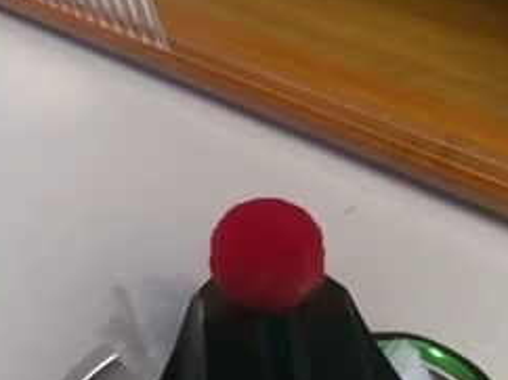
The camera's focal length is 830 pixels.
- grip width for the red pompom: 0.013 meters
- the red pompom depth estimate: 0.093 meters
